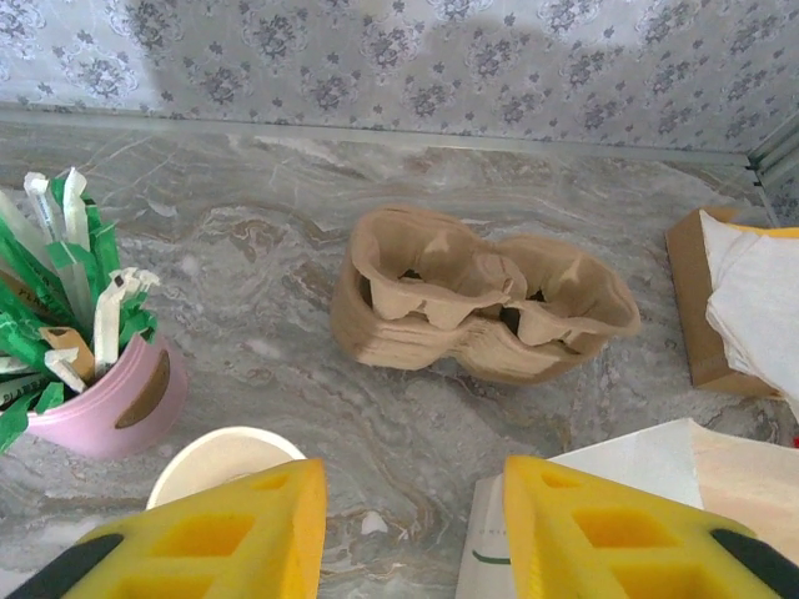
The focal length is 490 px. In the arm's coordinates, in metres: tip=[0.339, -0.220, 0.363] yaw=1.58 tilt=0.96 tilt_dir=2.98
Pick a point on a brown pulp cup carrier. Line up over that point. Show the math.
Brown pulp cup carrier: at (428, 292)
Spot straight below the gripper: (311, 541)
Gap right in the image ≈ 0.050 m
Gap up in the image ≈ 0.135 m
Image right, in the arm's axes = (cos(yaw), sin(yaw)) = (cos(1.58), sin(1.58)) = (-0.009, 1.000)
Image up, in the arm's axes = (-sin(yaw), cos(yaw)) = (-1.000, -0.009)
Move = gap right × image right + gap up × image up = 0.050 × (-0.009, 1.000) + 0.135 × (-1.000, -0.009) = (-0.135, 0.049) m
New position = tip + move = (0.339, -0.220) + (-0.135, 0.049) = (0.204, -0.171) m
Distance to move = √((-0.135)² + 0.049²) = 0.144 m
Lined up before moving (within 0.02 m)? 0.144 ≥ 0.02, so no
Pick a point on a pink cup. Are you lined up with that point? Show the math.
Pink cup: at (131, 406)
Spot straight below the gripper: (311, 541)
Gap right in the image ≈ -0.125 m
Gap up in the image ≈ 0.073 m
Image right, in the arm's axes = (cos(yaw), sin(yaw)) = (cos(1.58), sin(1.58)) = (-0.009, 1.000)
Image up, in the arm's axes = (-sin(yaw), cos(yaw)) = (-1.000, -0.009)
Move = gap right × image right + gap up × image up = -0.125 × (-0.009, 1.000) + 0.073 × (-1.000, -0.009) = (-0.072, -0.126) m
New position = tip + move = (0.339, -0.220) + (-0.072, -0.126) = (0.267, -0.346) m
Distance to move = √((-0.072)² + (-0.126)²) = 0.145 m
Lined up (within 0.02 m)? 0.145 ≥ 0.02, so no
